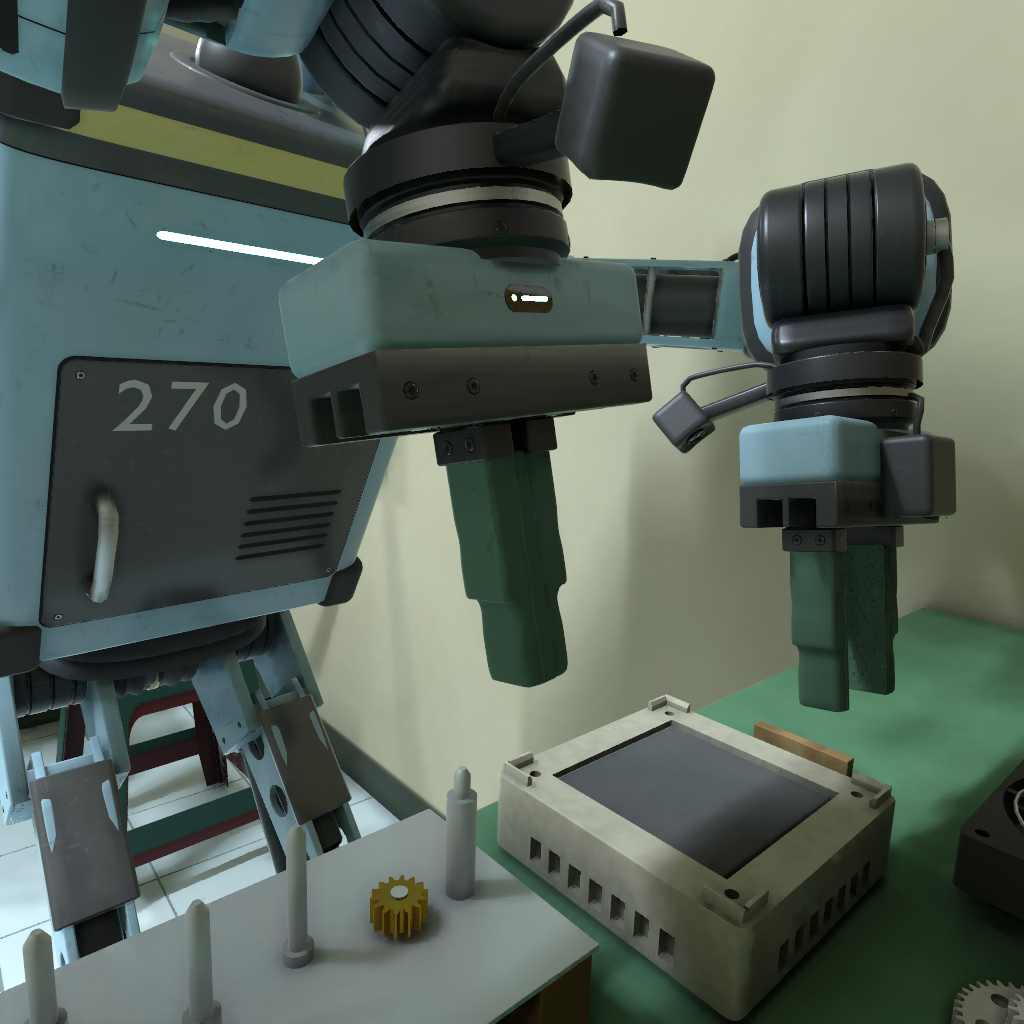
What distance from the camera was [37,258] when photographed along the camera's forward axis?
0.409 meters

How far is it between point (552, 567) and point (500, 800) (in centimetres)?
16.1

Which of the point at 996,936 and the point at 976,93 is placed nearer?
the point at 996,936

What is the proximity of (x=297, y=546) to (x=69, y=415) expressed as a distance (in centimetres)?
24.8

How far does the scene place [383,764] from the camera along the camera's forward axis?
173.6cm

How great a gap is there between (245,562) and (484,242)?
0.526 meters

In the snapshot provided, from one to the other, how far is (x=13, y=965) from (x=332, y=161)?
148.6 centimetres

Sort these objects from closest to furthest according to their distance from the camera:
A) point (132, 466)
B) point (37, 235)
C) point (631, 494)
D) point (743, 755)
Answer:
point (743, 755), point (37, 235), point (132, 466), point (631, 494)

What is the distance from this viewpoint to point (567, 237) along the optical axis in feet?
0.710

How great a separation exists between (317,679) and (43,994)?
6.177 feet

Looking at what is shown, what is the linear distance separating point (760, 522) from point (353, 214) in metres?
0.217

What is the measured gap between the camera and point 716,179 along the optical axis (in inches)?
36.49

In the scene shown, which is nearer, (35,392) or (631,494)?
(35,392)

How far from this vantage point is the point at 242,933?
23.9 centimetres

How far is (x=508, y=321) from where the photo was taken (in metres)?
0.204

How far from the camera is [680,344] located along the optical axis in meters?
0.655

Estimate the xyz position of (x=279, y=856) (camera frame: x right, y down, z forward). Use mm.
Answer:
(-266, 394, 817)

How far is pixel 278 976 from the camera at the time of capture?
0.728 feet

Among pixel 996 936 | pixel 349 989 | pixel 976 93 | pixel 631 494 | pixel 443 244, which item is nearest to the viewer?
pixel 443 244

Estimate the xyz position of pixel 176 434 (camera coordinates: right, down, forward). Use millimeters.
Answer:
(-248, -57, 527)

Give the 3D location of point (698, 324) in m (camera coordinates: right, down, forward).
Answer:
(0.171, -0.172, 0.654)

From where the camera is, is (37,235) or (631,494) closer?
(37,235)

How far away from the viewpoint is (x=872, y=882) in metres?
0.321
